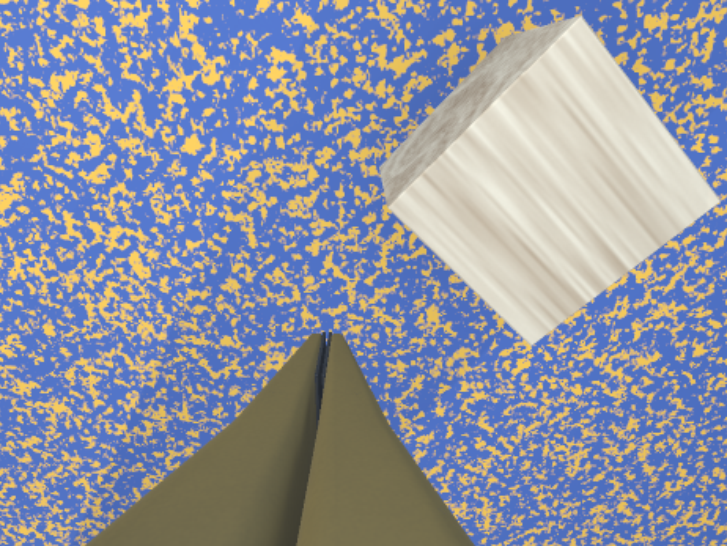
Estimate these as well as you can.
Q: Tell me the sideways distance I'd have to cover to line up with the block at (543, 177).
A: That's 4.9 cm right.
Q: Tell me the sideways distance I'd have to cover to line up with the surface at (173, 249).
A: That's 5.9 cm left.
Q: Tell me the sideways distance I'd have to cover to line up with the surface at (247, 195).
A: That's 3.1 cm left.
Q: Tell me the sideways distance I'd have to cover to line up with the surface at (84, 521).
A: That's 12.5 cm left.
